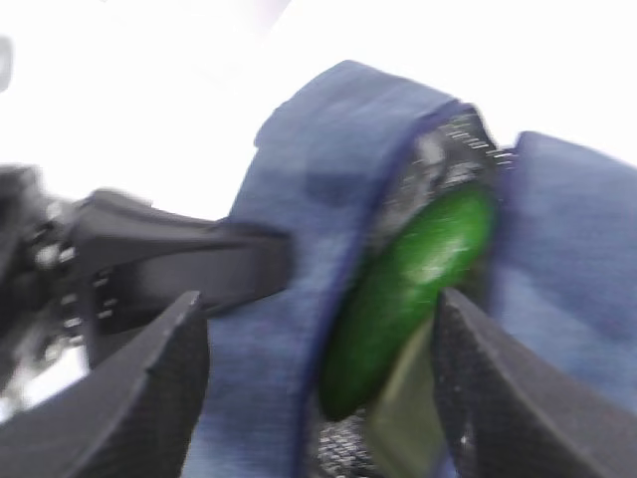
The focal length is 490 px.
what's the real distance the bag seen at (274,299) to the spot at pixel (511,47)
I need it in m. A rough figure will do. 0.30 m
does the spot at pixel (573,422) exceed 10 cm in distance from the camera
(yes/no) no
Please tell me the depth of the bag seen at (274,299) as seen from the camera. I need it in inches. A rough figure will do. 7 in
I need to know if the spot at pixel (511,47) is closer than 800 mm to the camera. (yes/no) yes
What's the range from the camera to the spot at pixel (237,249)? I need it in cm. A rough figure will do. 17 cm
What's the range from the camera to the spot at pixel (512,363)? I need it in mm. 84 mm
